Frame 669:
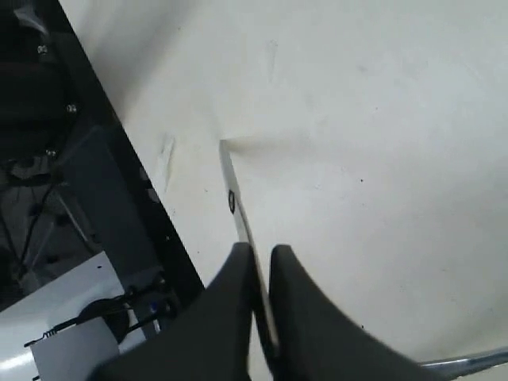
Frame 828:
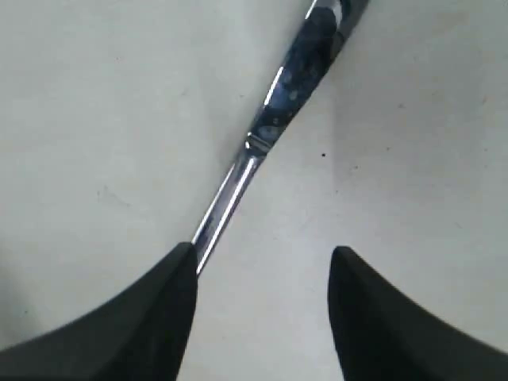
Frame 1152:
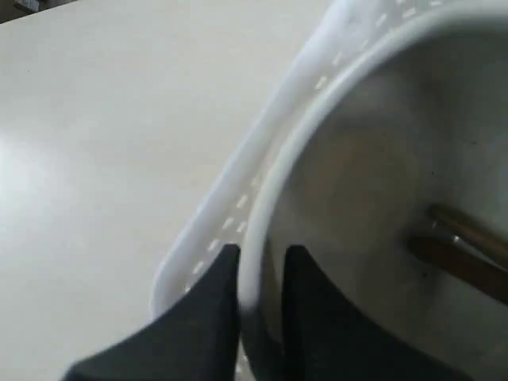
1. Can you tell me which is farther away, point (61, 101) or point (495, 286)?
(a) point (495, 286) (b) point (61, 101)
b
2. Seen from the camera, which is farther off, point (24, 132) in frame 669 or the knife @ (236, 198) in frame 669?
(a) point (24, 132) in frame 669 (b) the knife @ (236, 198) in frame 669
a
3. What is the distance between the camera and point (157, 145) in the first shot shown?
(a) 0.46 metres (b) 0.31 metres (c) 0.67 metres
b
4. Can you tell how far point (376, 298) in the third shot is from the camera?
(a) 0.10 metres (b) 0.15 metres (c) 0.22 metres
b
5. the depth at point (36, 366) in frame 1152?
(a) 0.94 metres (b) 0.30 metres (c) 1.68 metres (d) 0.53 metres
b
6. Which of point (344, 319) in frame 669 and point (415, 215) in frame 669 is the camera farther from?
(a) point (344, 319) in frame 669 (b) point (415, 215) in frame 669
b
